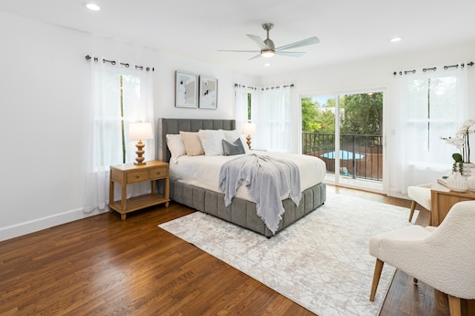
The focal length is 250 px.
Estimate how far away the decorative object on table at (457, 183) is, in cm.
202.1
